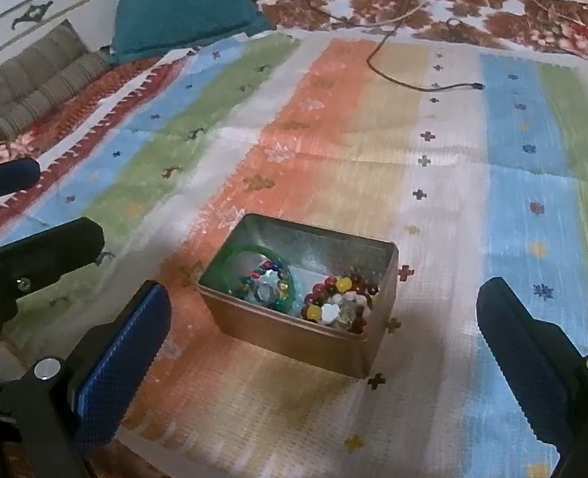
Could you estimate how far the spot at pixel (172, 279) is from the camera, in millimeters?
380 millimeters
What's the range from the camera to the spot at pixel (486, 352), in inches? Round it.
11 inches
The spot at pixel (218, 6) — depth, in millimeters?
858 millimeters
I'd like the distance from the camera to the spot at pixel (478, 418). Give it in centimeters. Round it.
25 centimeters
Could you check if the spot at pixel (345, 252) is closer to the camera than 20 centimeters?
no
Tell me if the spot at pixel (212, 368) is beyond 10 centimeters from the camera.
yes
